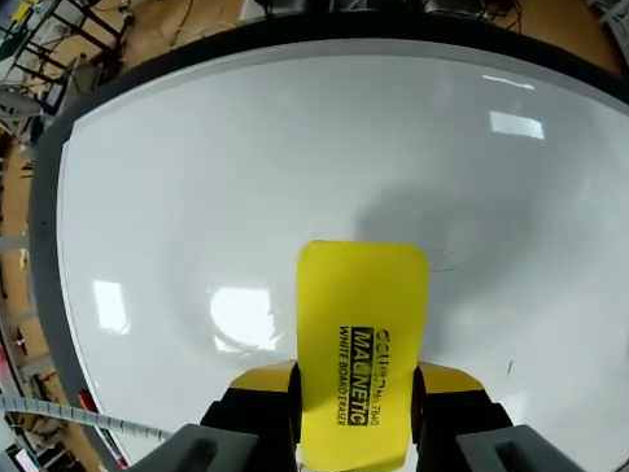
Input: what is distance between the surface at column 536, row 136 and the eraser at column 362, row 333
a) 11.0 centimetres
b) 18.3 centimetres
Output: b
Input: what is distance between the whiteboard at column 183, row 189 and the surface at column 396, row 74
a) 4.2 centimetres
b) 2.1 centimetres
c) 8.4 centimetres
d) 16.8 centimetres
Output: d
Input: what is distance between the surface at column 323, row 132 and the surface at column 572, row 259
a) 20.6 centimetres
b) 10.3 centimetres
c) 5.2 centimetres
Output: a
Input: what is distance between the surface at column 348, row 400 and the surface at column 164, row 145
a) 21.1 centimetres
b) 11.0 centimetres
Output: a
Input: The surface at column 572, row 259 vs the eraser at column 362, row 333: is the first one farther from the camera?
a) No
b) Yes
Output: b
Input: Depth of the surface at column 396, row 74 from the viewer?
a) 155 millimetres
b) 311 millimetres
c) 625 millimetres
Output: a
